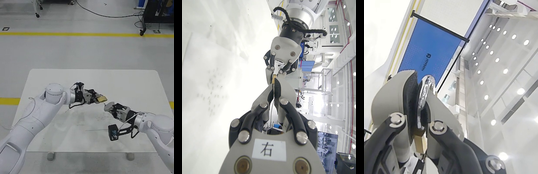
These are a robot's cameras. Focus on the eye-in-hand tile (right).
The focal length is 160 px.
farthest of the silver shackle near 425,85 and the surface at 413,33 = The surface at 413,33
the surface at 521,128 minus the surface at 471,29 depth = 8.9 feet
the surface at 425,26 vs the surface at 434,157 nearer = The surface at 434,157
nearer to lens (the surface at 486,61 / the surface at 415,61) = The surface at 415,61
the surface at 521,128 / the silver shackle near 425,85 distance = 19.4 feet
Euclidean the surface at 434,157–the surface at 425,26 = 9.5 feet
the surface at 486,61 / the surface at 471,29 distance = 18.9 feet
